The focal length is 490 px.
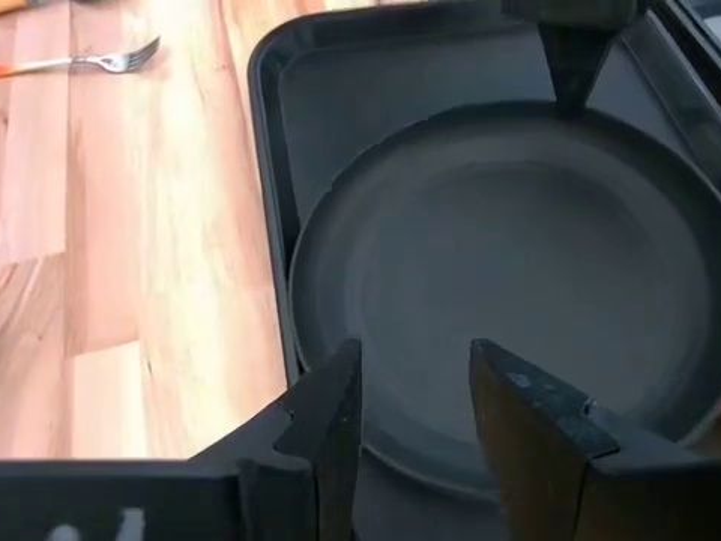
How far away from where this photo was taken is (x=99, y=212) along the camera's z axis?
35.1 cm

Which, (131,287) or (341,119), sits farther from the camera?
(341,119)

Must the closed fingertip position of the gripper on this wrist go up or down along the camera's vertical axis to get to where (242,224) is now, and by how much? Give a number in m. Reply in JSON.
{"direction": "up", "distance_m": 0.051}

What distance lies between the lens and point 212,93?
1.323ft

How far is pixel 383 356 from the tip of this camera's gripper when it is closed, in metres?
0.19

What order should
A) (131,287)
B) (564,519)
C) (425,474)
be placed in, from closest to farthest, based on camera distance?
(564,519), (425,474), (131,287)

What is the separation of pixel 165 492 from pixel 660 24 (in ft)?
1.68

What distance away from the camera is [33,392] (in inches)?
11.55

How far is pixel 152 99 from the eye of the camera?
40.1cm

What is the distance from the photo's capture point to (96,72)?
1.366 ft

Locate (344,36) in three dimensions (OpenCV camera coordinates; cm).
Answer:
(-1.3, -20.3, 42.3)

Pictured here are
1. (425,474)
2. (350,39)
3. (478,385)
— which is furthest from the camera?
(350,39)

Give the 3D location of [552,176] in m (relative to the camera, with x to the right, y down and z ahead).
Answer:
(0.133, -0.065, 0.333)

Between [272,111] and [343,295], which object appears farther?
[272,111]

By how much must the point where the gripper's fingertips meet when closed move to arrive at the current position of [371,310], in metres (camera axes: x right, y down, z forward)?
(-0.007, 0.006, 0.199)

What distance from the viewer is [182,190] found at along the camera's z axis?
0.36 m

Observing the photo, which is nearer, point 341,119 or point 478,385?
point 478,385

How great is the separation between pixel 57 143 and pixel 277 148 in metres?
0.17

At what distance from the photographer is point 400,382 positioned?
28.6 centimetres

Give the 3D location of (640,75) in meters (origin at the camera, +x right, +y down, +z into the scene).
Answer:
(0.241, -0.167, 0.407)

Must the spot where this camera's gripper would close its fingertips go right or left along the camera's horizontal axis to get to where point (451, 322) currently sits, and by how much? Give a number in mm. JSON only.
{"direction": "right", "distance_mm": 43}

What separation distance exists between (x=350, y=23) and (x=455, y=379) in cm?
31.4

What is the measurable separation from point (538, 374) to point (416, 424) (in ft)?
0.67

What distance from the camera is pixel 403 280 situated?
1.036 ft

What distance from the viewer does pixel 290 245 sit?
1.076 feet

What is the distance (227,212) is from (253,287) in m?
0.06

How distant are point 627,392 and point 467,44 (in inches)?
12.49
